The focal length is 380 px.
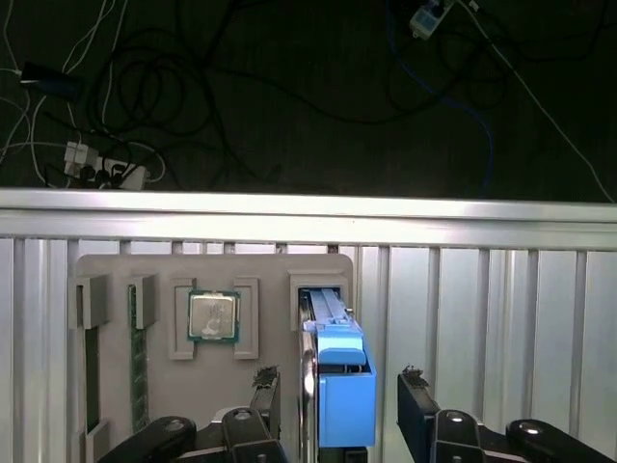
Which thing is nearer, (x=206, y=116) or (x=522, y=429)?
(x=522, y=429)

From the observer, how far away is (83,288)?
0.26 m

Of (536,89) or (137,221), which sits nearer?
(137,221)

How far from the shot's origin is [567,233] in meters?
0.30

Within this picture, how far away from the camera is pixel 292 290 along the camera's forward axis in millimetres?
256

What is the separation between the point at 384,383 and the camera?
0.29 m

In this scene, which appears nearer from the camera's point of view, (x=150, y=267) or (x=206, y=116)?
(x=150, y=267)

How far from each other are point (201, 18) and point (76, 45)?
14.48 inches

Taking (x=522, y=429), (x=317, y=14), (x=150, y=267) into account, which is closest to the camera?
(x=522, y=429)

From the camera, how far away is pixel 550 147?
1121 millimetres

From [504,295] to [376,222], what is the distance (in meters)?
0.12

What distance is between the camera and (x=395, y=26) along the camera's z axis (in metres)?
1.08

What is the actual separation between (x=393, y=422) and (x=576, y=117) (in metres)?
1.21

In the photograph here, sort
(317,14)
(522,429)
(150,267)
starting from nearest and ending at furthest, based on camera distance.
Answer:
(522,429) < (150,267) < (317,14)

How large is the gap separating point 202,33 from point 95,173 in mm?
497

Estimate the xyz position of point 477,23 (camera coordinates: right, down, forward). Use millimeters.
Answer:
(491, -617, 1094)

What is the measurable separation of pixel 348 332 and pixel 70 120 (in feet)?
4.03

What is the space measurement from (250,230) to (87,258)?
0.396ft

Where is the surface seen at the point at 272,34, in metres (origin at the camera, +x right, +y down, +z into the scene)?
(-0.101, -0.570, 1.068)

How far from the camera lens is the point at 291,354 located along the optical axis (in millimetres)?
284

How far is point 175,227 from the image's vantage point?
288 millimetres

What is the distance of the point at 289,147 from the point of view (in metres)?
1.09

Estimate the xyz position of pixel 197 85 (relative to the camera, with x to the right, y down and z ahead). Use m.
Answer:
(-0.316, -0.429, 1.079)
